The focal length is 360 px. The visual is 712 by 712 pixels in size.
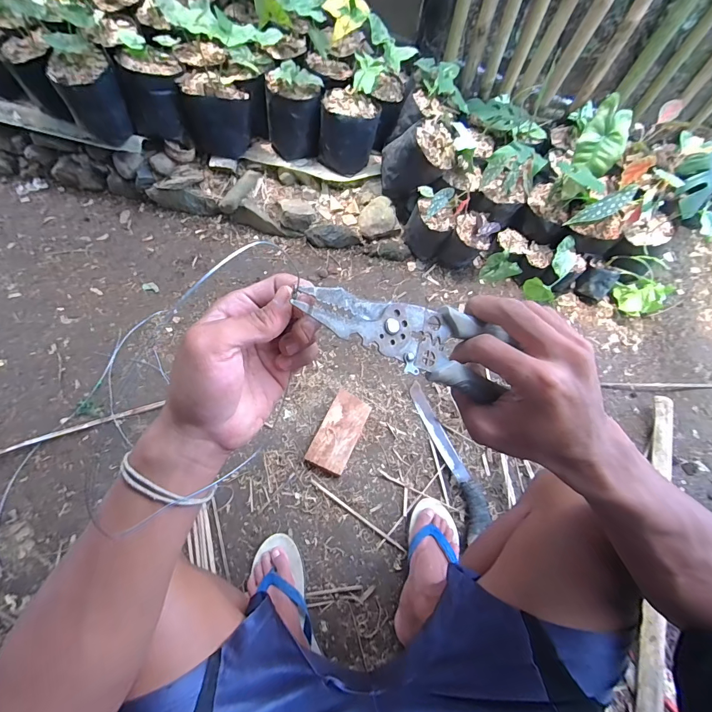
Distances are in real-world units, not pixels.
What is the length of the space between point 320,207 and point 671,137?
1.145m

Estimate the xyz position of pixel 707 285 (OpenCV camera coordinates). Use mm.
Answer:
(1078, -215, 1100)

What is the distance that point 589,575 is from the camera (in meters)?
0.337

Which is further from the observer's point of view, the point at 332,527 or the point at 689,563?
the point at 332,527

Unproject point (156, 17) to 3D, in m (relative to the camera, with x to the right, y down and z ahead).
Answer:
(-0.559, -0.950, 1.008)

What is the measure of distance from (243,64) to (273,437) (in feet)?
3.366

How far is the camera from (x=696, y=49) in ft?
3.517

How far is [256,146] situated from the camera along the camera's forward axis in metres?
1.122

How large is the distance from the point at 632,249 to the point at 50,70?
1.578m

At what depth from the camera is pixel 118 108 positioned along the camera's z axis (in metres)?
0.965

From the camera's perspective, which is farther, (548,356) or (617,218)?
(617,218)

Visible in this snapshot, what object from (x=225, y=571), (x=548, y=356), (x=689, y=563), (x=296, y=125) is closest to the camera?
(x=548, y=356)

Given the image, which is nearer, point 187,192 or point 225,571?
point 225,571

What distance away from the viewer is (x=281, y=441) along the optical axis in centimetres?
81.1

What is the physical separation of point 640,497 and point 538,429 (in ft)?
0.332

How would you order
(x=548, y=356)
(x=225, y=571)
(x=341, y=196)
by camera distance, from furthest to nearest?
(x=341, y=196)
(x=225, y=571)
(x=548, y=356)

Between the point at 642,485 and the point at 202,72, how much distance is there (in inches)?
50.72

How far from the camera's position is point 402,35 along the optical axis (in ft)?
4.030

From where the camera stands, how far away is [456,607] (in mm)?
430

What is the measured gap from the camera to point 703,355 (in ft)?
3.221

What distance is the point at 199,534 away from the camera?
0.719 m

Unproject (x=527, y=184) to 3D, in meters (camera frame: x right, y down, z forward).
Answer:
(0.486, -0.487, 1.018)

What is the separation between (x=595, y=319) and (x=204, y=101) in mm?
1276
